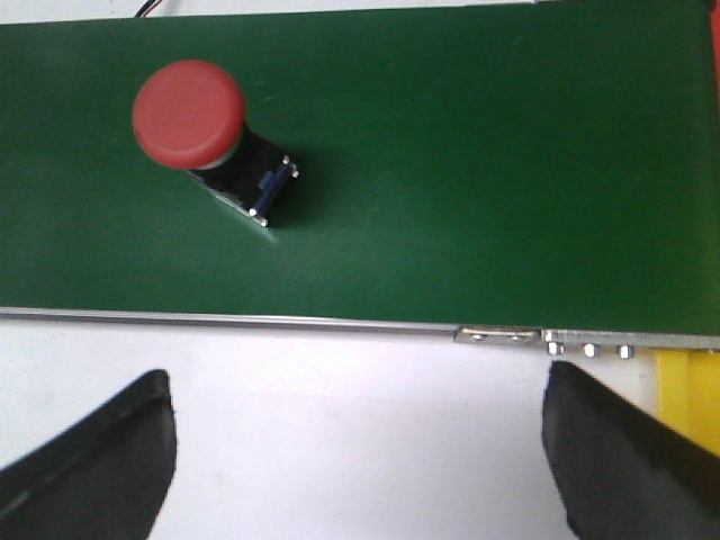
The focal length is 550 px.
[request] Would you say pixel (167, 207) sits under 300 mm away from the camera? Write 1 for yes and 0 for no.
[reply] 1
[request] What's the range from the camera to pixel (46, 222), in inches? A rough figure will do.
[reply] Maybe 10 in.
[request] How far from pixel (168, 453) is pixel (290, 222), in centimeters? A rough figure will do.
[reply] I get 15 cm.
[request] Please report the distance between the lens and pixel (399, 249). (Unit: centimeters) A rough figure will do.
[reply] Looks like 24 cm.
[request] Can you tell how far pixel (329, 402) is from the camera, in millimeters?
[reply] Maybe 298 mm.
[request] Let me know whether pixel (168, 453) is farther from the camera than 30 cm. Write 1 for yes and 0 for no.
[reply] 0
